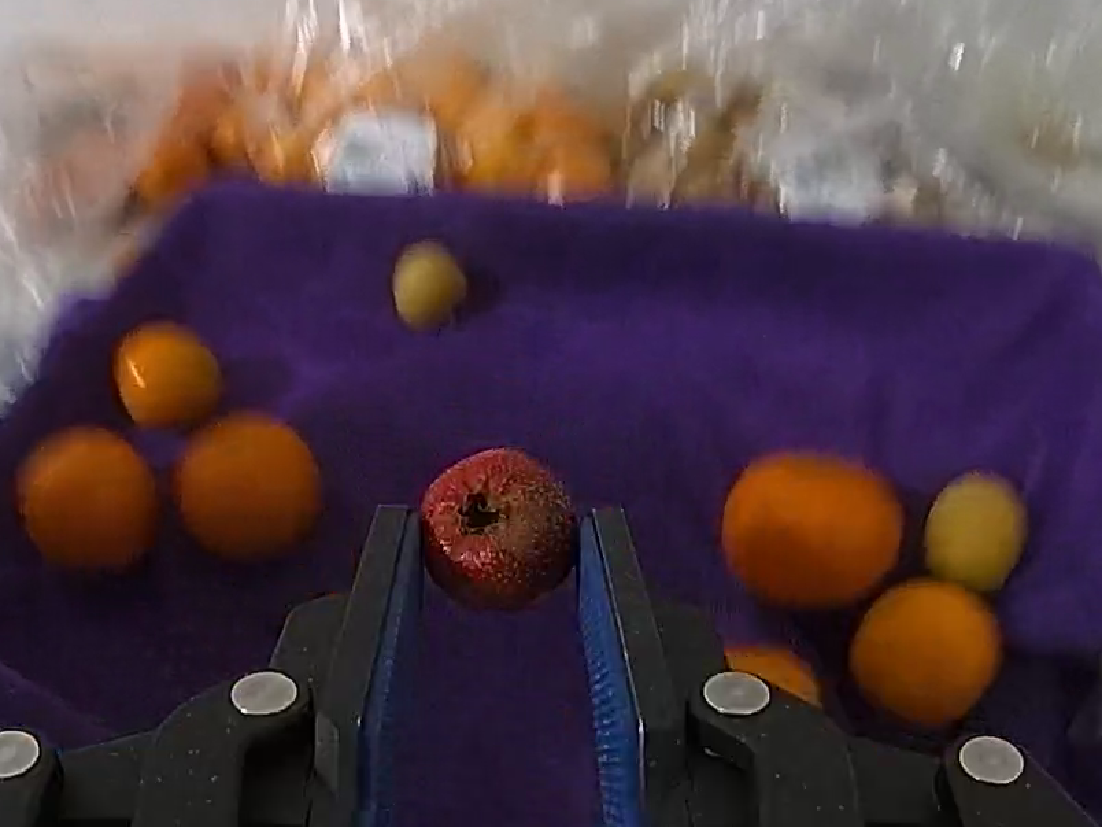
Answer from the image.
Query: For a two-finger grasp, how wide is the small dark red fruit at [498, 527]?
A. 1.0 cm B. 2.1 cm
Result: B
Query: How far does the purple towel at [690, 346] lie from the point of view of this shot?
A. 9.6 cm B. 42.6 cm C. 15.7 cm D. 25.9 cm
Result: D
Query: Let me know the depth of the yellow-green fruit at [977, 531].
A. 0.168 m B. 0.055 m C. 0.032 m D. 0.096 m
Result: A
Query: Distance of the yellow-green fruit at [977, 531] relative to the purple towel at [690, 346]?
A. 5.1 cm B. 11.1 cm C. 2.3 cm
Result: B
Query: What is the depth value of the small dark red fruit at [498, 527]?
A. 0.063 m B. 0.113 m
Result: B
